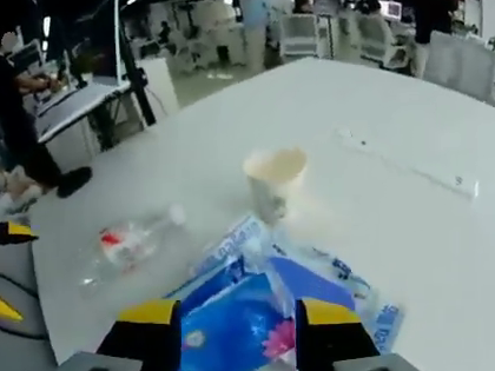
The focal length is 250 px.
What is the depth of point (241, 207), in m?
0.359
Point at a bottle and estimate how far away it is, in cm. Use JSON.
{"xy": [129, 243], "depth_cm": 28.0}
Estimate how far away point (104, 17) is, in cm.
47.3
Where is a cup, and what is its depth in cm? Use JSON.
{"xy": [272, 172], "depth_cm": 28.8}
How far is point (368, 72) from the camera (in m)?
0.761
